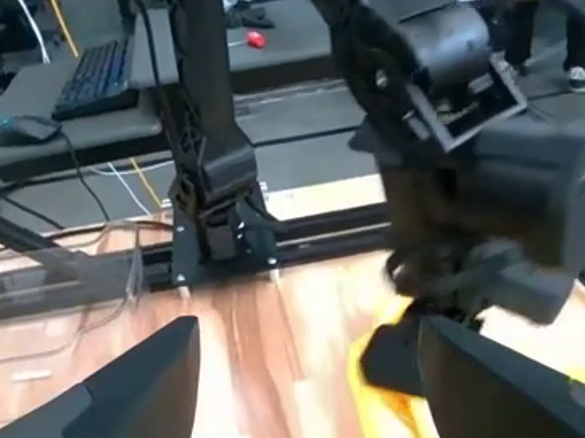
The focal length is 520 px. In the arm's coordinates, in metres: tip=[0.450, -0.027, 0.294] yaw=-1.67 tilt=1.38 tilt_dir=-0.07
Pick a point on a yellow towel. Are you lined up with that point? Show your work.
Yellow towel: pixel (402, 437)
Where the gripper would land if lowered straight down: below the picture
Error right in the picture ~ 0.057 m
Error up in the picture ~ 0.163 m
Picture right, in the arm's axes = (cos(yaw), sin(yaw)) = (cos(-1.67), sin(-1.67)) = (-0.099, -0.995)
Picture up, in the arm's axes = (-sin(yaw), cos(yaw)) = (0.995, -0.099)
Move = error right * picture right + error up * picture up = 0.057 * (-0.099, -0.995) + 0.163 * (0.995, -0.099) = (0.157, -0.073) m
Target = tip + move = (0.450, -0.027) + (0.157, -0.073) = (0.607, -0.100) m
Length of the move = sqrt(0.157**2 + (-0.073)**2) = 0.173 m
Lined up (within 0.02 m)? 0.173 >= 0.02, so no
